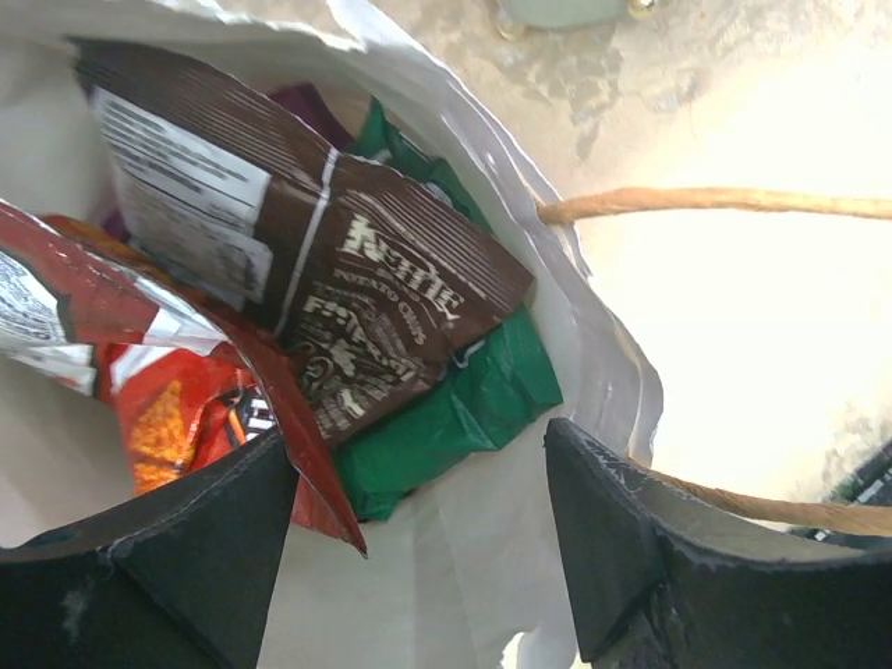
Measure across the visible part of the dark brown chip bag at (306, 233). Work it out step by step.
True size ≈ 16.5 cm
Edge pixels: (119, 43), (442, 371)
Size in pixels = √((442 - 119)² + (371 - 43)²) = 460 px
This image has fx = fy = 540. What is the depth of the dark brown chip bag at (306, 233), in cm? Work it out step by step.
Distance = focal length · true size / size in pixels = 540 · 16.5 / 460 = 19.4 cm
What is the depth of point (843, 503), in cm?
47.5
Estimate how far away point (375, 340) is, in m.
0.239
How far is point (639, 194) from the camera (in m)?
0.437
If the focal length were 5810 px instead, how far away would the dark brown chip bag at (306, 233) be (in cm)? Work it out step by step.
Distance = focal length · true size / size in pixels = 5810 · 16.5 / 460 = 208.4 cm
